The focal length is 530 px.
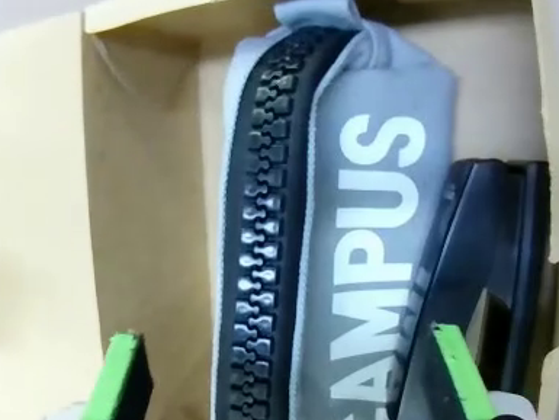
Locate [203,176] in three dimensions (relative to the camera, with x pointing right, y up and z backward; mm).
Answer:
(-40, 18, -279)

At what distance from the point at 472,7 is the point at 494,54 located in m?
0.024

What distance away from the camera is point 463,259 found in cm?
17.2

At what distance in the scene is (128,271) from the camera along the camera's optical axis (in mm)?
234

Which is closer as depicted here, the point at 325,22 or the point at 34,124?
the point at 325,22

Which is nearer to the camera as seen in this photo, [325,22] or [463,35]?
[325,22]

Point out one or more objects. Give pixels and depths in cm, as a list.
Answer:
- box (141, 42): 22.8 cm
- grey pencil case (330, 291): 18.1 cm

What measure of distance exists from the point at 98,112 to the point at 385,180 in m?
0.125

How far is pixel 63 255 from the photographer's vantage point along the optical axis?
0.222 m

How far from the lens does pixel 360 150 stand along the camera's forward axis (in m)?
0.183

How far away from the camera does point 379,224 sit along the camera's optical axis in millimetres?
185

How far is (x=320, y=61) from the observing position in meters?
0.175

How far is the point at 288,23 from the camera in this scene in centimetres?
18.9

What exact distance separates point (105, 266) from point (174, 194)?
56 millimetres

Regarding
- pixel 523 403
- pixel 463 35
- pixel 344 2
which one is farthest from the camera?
pixel 463 35

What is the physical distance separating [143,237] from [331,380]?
11.3cm

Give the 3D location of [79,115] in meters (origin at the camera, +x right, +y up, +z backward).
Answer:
(-0.085, 0.041, -0.213)

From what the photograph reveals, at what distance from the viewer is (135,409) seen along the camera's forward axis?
0.397ft
